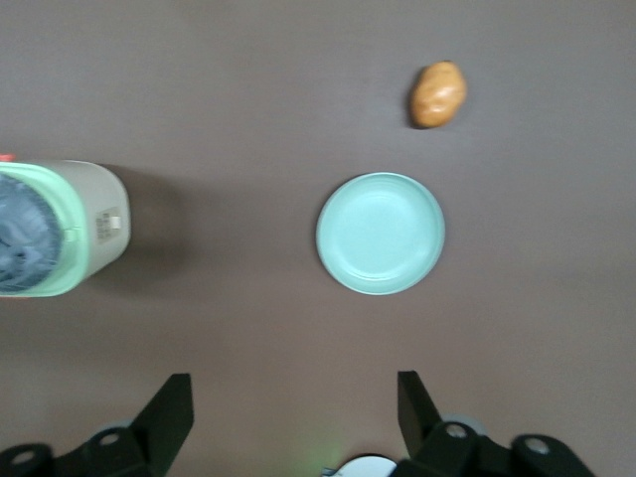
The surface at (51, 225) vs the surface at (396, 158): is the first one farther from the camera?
No.
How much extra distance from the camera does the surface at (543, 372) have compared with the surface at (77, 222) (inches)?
9.9 inches.
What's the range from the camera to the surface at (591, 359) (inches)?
27.5 inches.
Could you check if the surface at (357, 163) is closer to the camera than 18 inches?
No.
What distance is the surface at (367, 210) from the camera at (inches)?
23.9 inches.
